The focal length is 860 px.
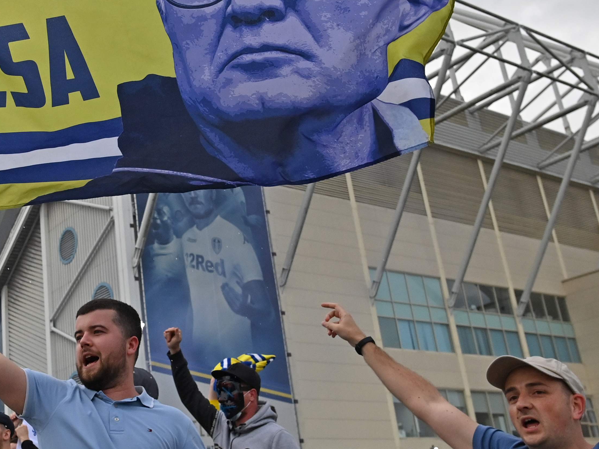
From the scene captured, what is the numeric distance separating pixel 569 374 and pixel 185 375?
2.86 metres

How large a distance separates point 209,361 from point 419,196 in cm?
1421

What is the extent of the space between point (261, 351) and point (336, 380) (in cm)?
330

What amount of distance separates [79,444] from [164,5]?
227 centimetres

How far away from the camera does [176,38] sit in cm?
409

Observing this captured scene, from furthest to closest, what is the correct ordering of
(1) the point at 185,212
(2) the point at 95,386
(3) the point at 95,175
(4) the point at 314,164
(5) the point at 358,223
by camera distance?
1. (5) the point at 358,223
2. (1) the point at 185,212
3. (4) the point at 314,164
4. (3) the point at 95,175
5. (2) the point at 95,386

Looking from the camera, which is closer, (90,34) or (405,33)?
(90,34)

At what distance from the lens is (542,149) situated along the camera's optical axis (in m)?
40.5

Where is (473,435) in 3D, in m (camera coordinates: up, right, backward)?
(-0.73, 0.59, -3.03)

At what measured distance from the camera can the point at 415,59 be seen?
464 cm

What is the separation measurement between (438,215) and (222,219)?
479 inches

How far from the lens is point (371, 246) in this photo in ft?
97.9

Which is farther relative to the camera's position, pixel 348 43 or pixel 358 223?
pixel 358 223

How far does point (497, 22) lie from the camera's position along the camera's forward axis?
32.6m

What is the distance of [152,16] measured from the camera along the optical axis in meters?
4.06

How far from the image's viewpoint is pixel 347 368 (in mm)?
25875

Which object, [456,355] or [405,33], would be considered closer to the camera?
[405,33]

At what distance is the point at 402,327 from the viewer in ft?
96.5

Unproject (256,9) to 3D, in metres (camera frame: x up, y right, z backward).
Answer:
(1.09, -0.23, -4.45)

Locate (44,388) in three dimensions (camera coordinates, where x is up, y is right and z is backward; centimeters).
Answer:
(-56, -86, -280)

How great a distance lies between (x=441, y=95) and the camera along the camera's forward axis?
33912mm

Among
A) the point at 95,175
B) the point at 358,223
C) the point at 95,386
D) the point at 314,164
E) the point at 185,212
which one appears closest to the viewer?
the point at 95,386

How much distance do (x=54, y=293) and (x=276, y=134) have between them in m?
21.6
